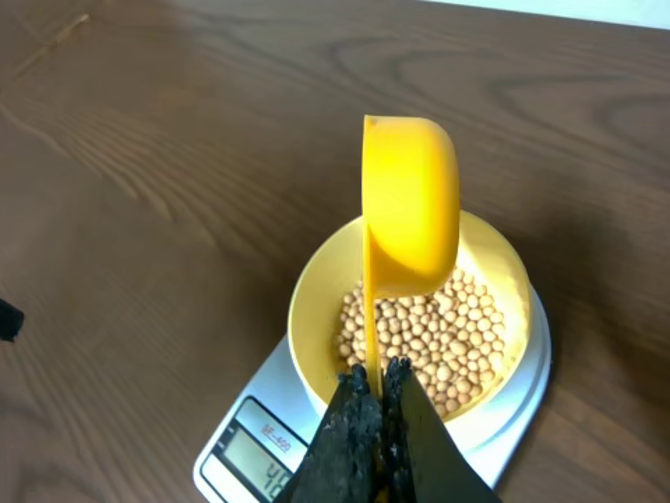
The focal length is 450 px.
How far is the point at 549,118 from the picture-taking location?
0.348m

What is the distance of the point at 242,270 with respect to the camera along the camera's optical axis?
37.4 centimetres

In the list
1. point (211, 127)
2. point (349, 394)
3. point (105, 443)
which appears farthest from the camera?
point (211, 127)

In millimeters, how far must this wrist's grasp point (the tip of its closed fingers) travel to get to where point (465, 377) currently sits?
146

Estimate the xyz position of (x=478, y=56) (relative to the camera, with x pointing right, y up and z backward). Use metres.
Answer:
(0.134, 0.182, -0.413)

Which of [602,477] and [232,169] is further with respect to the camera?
[232,169]

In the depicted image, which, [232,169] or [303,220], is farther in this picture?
[232,169]

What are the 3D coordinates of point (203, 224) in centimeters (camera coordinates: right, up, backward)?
(-11.8, 2.5, -41.8)

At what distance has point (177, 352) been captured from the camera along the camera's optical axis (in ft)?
1.157

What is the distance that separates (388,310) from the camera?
0.820 ft

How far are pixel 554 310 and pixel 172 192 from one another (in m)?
0.362

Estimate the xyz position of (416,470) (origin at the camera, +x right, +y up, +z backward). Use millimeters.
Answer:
(11, -30, -61)

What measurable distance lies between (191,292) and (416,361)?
21.7 centimetres

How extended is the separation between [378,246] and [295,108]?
380 mm

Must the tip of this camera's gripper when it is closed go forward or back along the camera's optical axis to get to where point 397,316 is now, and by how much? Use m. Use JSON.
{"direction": "forward", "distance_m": 0.153}

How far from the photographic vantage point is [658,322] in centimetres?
24.7

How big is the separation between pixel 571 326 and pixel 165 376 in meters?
0.285

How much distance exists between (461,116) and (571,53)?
111 millimetres

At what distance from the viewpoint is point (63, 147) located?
0.573 metres

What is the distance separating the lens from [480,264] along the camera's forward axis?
232mm

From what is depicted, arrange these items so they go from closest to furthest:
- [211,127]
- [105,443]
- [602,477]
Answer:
[602,477] → [105,443] → [211,127]

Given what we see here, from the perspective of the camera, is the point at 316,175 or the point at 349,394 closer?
the point at 349,394

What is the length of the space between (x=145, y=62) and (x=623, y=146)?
0.584m

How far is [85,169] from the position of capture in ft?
1.737

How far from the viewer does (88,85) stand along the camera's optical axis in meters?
0.638

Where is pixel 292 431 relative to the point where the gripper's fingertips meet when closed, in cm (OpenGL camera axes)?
(-3.1, -7.1, -17.3)

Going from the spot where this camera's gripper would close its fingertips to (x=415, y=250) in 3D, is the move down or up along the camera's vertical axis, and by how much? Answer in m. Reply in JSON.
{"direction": "up", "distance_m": 0.035}
